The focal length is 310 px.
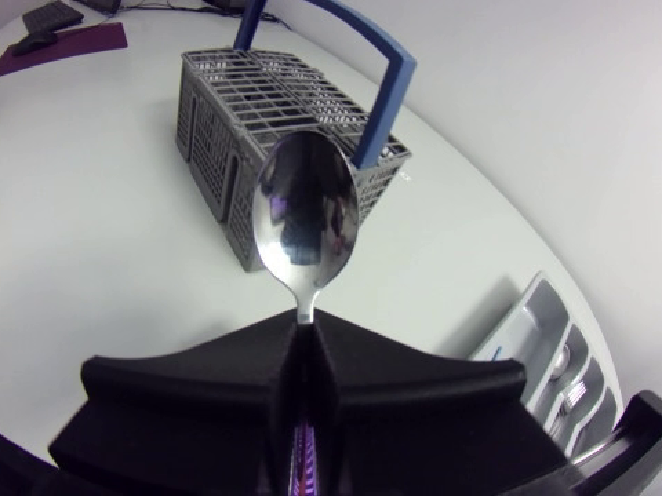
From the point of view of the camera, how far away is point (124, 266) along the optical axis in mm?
229

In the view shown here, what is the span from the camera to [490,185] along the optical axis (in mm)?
610

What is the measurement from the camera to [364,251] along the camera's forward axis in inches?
13.71

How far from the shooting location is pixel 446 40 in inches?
22.08

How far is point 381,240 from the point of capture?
1.211 ft

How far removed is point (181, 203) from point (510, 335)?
0.43 m

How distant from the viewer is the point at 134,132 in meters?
0.33

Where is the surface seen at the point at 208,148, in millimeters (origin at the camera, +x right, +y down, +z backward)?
(-112, -92, -265)

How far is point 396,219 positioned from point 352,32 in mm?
635

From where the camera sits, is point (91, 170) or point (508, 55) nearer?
point (91, 170)

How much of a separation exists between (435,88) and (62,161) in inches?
28.81

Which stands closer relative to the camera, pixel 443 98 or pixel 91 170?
pixel 91 170

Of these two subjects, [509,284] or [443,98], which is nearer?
[509,284]

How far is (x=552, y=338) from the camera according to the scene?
13.11 inches

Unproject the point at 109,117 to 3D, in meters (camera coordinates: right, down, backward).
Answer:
(-0.302, -0.177, -0.324)

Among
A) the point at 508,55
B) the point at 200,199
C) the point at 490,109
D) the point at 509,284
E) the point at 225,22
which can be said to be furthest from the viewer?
the point at 225,22

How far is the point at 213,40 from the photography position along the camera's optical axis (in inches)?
23.40

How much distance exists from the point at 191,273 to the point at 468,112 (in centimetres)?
64.5

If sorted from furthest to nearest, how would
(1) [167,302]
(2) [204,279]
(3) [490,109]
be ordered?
1. (3) [490,109]
2. (2) [204,279]
3. (1) [167,302]

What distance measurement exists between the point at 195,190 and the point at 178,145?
0.08m

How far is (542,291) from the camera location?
1.221 ft

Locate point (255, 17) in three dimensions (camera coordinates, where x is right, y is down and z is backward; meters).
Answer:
(-0.077, -0.248, -0.263)

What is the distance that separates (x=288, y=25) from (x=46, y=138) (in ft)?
2.88
